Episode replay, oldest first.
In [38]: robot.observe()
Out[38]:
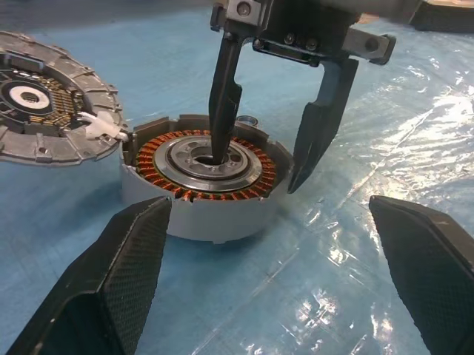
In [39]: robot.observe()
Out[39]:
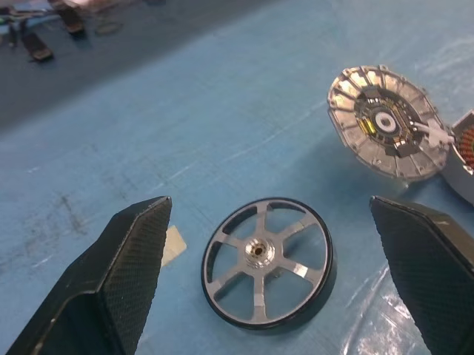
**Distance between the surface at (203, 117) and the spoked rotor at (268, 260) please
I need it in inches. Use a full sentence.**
The segment joining the surface at (203, 117) and the spoked rotor at (268, 260) has a length of 7.5 inches.

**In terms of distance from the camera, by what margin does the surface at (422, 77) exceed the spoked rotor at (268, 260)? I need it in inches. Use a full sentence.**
With the spoked rotor at (268, 260) set to zero depth, the surface at (422, 77) sits at 5.1 inches.

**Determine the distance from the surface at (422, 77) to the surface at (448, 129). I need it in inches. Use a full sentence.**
From the surface at (422, 77) to the surface at (448, 129) it is 5.4 inches.

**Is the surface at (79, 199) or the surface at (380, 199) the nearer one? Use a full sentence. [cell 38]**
Between the surface at (79, 199) and the surface at (380, 199), the one that comes first in depth is the surface at (380, 199).

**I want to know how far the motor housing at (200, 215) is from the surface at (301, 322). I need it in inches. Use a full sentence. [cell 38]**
From the motor housing at (200, 215) to the surface at (301, 322) it is 2.8 inches.

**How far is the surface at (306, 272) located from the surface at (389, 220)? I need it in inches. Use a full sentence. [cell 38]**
The estimated distance from the surface at (389, 220) to the surface at (306, 272) is 3.2 inches.

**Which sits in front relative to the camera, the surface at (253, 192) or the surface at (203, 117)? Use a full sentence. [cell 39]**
Comparing the surface at (253, 192) with the surface at (203, 117), the nearer to the camera is the surface at (253, 192).

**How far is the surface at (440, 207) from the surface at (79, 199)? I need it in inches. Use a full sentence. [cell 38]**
Measured point to point, the surface at (440, 207) and the surface at (79, 199) are 9.6 inches apart.

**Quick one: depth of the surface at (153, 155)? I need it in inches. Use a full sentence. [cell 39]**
The picture puts the surface at (153, 155) at a depth of 11.5 inches.

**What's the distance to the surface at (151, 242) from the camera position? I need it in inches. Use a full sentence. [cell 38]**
The picture puts the surface at (151, 242) at a depth of 3.3 inches.

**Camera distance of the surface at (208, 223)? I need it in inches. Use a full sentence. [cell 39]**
The range from the camera to the surface at (208, 223) is 8.9 inches.

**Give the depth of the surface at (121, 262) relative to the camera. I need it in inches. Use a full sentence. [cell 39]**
The distance from the camera to the surface at (121, 262) is 2.6 inches.

